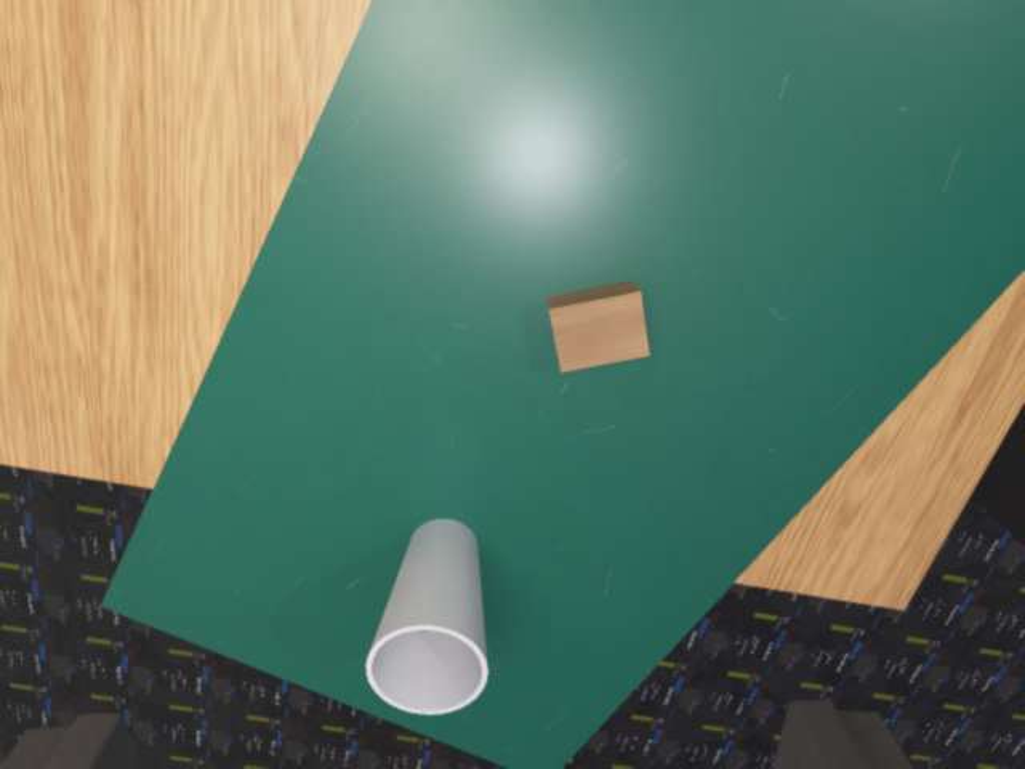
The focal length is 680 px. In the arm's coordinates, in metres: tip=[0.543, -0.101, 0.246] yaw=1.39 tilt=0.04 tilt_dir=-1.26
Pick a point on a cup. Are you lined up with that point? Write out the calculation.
Cup: at (438, 604)
Spot straight below the gripper: (497, 245)
Gap right in the image ≈ -0.032 m
Gap up in the image ≈ -0.189 m
Image right, in the arm's axes = (cos(yaw), sin(yaw)) = (cos(1.39), sin(1.39)) = (0.180, 0.984)
Image up, in the arm's axes = (-sin(yaw), cos(yaw)) = (-0.984, 0.180)
Move = gap right × image right + gap up × image up = -0.032 × (0.180, 0.984) + (-0.189) × (-0.984, 0.180) = (0.180, -0.066) m
Target = tip + move = (0.543, -0.101) + (0.180, -0.066) = (0.723, -0.167) m
Distance to move = √(0.180² + (-0.066)²) = 0.192 m
Lined up (within 0.02 m)? 0.192 ≥ 0.02, so no
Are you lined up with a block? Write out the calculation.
Block: at (598, 326)
Spot straight below the gripper: (497, 245)
Gap right in the image ≈ 0.059 m
Gap up in the image ≈ -0.041 m
Image right, in the arm's axes = (cos(yaw), sin(yaw)) = (cos(1.39), sin(1.39)) = (0.180, 0.984)
Image up, in the arm's axes = (-sin(yaw), cos(yaw)) = (-0.984, 0.180)
Move = gap right × image right + gap up × image up = 0.059 × (0.180, 0.984) + (-0.041) × (-0.984, 0.180) = (0.051, 0.051) m
Target = tip + move = (0.543, -0.101) + (0.051, 0.051) = (0.594, -0.050) m
Distance to move = √(0.051² + 0.051²) = 0.072 m
Lined up (within 0.02 m)? 0.072 ≥ 0.02, so no
